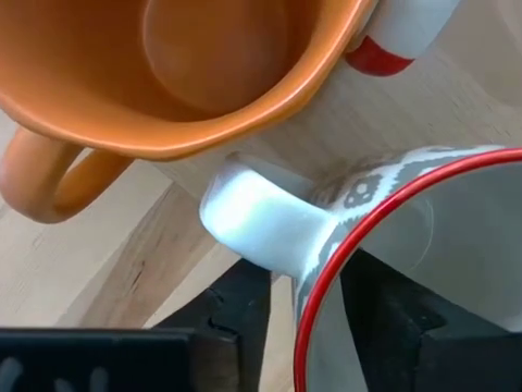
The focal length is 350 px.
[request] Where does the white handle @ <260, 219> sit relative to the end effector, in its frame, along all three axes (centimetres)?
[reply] 1.4 cm to the left, 2.5 cm up and 2.7 cm back
